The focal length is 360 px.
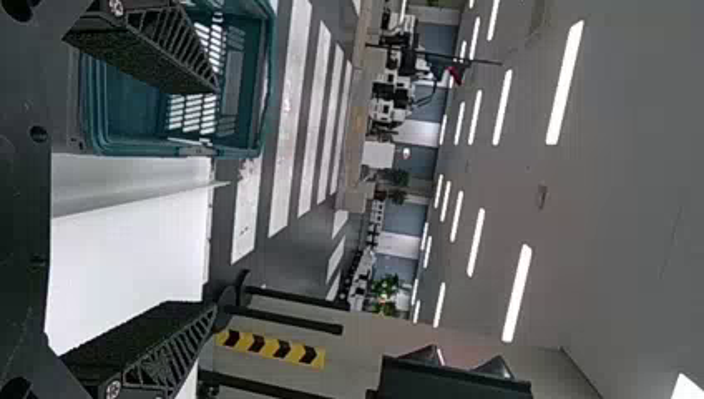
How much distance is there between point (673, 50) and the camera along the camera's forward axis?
2.31 meters

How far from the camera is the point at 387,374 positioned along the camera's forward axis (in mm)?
1732

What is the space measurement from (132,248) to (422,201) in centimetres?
1283.2

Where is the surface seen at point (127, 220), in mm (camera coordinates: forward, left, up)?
(495, 311, -31)

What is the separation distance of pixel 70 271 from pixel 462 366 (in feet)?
8.82

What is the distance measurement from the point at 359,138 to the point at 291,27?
4.39 metres

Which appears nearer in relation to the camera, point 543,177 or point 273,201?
point 273,201

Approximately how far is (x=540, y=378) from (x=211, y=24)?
9.749ft

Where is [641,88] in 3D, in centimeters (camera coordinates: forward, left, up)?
(255.0, -207.0, 77.9)

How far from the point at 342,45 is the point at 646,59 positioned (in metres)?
3.70

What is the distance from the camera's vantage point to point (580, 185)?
3184mm

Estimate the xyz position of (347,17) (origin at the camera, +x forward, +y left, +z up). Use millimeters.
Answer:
(5263, 64, 2648)

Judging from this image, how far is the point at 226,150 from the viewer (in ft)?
1.39

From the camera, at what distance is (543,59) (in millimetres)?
4648

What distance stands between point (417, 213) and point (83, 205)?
13148mm

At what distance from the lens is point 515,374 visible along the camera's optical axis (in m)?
2.55

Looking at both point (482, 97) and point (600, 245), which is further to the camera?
point (482, 97)

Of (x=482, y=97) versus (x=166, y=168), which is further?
(x=482, y=97)

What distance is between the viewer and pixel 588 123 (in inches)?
126.71

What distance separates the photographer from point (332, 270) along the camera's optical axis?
25.115 ft

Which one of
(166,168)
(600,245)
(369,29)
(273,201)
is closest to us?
(166,168)

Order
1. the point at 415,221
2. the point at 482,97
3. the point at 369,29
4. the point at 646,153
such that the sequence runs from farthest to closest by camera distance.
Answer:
the point at 415,221 → the point at 482,97 → the point at 369,29 → the point at 646,153

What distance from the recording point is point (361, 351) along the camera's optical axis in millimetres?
2614
